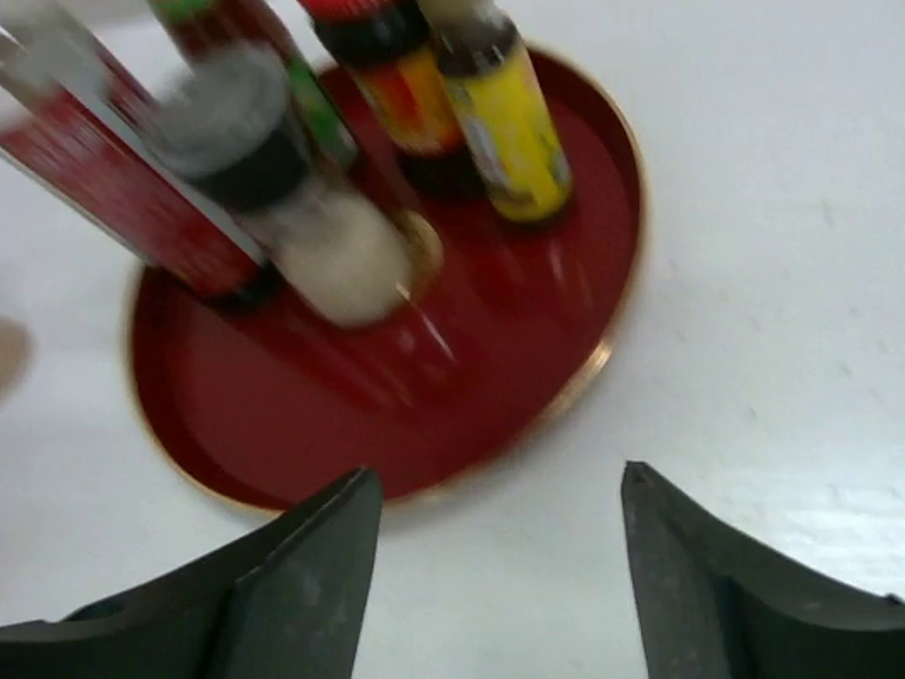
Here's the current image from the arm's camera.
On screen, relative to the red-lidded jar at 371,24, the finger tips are lower.
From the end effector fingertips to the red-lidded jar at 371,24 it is 217 millimetres.
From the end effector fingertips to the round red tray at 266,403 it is 247 millimetres.
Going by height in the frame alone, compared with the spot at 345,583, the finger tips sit higher.
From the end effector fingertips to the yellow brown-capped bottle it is 188 millimetres.
